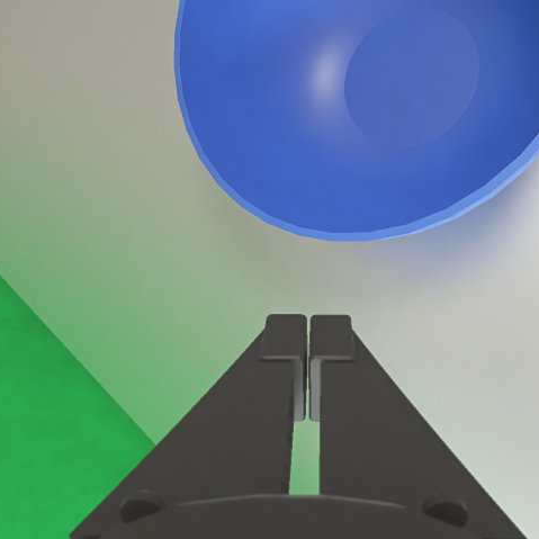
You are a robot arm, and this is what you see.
gripper centering move for the bowl at pixel (377, 104): 3 cm to the right; 4 cm up
gripper centering move for the spot at pixel (151, 51): 10 cm to the left; 5 cm up
the bowl at pixel (377, 104) range from camera: 25 cm
forward reach from the fingertips to the spot at pixel (151, 51): 23 cm
